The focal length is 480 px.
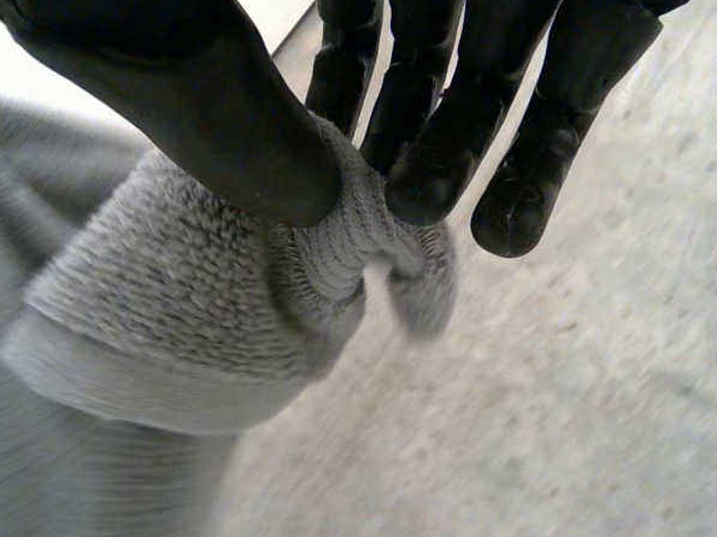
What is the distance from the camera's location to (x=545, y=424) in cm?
52.8

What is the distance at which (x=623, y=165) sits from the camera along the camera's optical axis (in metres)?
0.616

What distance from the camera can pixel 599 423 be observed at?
20.00 inches

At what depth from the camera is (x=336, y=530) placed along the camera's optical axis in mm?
562

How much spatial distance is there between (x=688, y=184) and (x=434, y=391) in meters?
0.403

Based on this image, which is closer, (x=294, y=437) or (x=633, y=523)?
(x=633, y=523)

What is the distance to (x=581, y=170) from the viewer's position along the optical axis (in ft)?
2.087

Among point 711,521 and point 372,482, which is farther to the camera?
point 372,482

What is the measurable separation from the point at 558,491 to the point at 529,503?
0.107 ft

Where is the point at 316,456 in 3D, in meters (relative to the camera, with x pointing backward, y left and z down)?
(-0.608, 0.054, 0.240)

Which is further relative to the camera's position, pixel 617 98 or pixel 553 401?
pixel 617 98

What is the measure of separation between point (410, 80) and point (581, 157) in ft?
1.953

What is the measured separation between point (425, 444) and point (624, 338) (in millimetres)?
258

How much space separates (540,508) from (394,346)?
0.808 ft

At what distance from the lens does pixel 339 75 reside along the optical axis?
0.473 feet

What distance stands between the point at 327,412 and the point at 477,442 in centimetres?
19.6

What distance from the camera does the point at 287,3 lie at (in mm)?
983

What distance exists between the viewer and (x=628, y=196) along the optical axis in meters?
0.597

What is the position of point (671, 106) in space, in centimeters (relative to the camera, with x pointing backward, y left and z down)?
(-62.4, -42.0, -21.7)

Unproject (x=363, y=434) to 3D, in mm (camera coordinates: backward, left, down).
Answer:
(-598, -6, 208)

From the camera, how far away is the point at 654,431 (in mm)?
487
